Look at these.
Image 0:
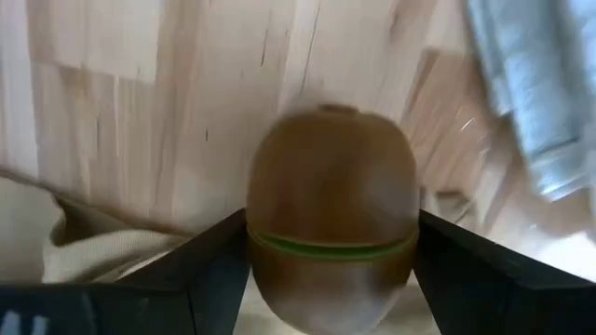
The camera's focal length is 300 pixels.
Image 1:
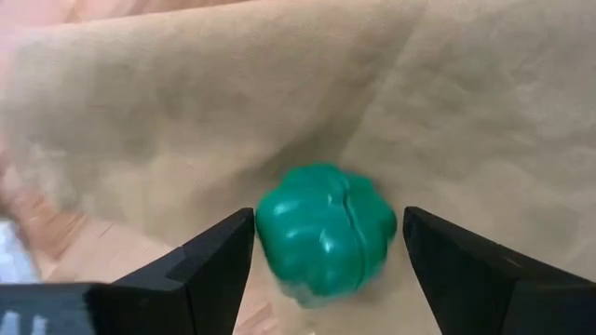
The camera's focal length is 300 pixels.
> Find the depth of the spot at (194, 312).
0.062 meters
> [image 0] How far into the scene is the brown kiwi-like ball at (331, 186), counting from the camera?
0.073 meters
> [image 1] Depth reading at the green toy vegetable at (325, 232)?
0.091 meters
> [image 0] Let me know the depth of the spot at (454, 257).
0.075 meters
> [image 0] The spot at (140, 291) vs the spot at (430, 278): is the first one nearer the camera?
yes
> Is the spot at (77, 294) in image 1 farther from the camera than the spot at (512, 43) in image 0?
no
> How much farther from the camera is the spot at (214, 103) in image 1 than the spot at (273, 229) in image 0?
0.026 meters
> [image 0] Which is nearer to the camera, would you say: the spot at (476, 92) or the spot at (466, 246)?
the spot at (466, 246)
